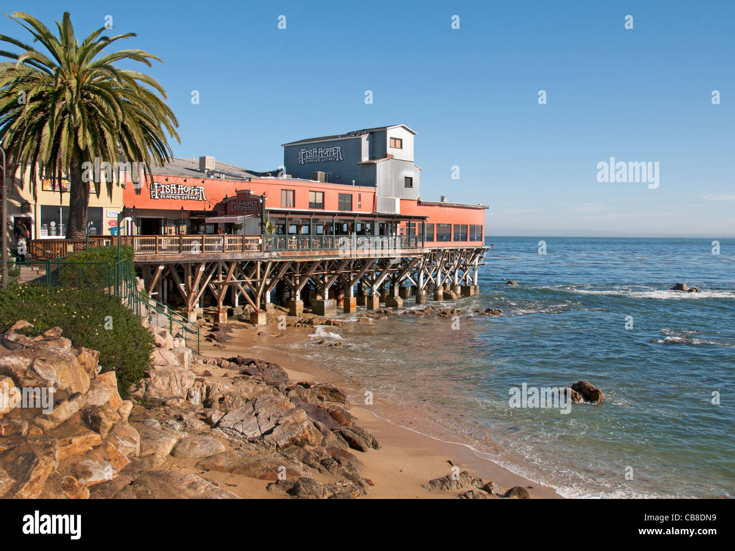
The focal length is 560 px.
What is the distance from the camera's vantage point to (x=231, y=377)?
18.1 m

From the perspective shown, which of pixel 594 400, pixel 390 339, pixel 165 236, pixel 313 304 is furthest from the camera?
pixel 313 304

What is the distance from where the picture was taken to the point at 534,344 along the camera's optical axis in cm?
3020

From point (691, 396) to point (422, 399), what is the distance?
1036 cm

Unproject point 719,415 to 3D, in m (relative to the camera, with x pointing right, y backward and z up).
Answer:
(11.69, -18.68, -4.67)

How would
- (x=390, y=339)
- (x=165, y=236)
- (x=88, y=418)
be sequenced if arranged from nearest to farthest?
(x=88, y=418) < (x=165, y=236) < (x=390, y=339)

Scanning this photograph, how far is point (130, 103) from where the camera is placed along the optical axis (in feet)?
75.7

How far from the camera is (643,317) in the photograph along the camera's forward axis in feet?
139

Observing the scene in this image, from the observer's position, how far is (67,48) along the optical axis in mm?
21462

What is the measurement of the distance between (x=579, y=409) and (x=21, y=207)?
26.1m

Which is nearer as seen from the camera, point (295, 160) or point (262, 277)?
point (262, 277)

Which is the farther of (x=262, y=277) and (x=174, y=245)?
(x=262, y=277)

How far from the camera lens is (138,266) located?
25772 mm

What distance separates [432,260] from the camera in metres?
48.4

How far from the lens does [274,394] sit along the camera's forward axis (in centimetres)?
1500

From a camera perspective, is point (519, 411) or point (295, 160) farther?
point (295, 160)

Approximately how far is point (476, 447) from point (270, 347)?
12.7m

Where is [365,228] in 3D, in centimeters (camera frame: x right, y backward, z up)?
(-18, -4269, 356)

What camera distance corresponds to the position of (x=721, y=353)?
28.9 metres

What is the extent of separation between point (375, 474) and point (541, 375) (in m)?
13.1

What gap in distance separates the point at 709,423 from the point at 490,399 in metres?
6.84

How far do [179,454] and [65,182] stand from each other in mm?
22826

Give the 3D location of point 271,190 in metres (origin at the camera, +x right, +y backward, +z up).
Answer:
(-6.08, -35.71, 5.39)
